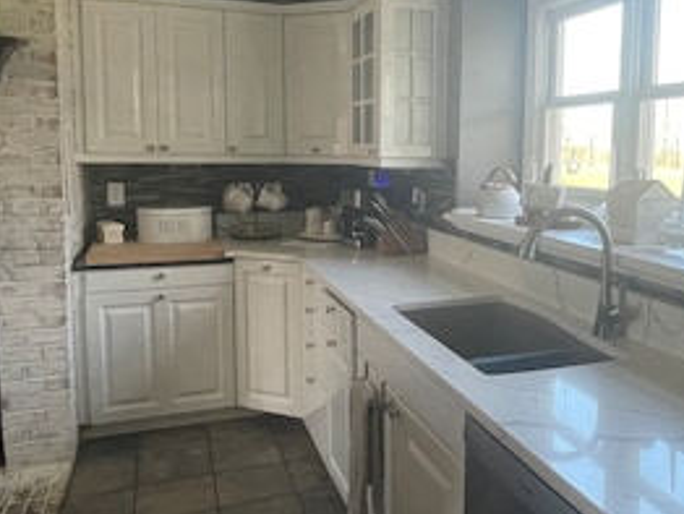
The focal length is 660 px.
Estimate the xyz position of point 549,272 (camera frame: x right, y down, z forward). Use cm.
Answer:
(69, 5, 209)

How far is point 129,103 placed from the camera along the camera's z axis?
355cm

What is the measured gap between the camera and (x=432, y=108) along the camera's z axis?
9.72ft

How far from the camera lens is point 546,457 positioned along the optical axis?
1103 mm

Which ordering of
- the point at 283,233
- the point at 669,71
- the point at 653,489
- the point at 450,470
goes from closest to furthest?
the point at 653,489
the point at 450,470
the point at 669,71
the point at 283,233

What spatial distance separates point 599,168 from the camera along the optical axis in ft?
7.80

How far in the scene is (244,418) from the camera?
11.9 ft

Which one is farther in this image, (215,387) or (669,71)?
(215,387)

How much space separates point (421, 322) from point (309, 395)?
3.83 ft

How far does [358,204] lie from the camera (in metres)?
3.82

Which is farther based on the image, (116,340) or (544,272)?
(116,340)

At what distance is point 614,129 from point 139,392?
2.51 m

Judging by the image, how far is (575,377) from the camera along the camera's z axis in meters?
1.47

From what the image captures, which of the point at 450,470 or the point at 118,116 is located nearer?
the point at 450,470

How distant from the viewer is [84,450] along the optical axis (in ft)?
11.0

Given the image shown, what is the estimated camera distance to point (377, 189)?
11.8ft

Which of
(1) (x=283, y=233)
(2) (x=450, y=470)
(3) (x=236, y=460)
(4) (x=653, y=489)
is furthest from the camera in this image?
(1) (x=283, y=233)

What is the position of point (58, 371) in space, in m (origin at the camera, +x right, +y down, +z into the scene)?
(-1.17, 0.48, 3.14)

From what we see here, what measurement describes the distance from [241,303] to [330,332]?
90cm

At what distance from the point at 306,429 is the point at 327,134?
152 centimetres

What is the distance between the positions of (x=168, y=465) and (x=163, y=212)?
1.27 meters

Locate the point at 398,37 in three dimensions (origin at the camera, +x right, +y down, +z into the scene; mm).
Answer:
(270, -969, 2864)

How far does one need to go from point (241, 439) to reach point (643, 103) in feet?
7.86
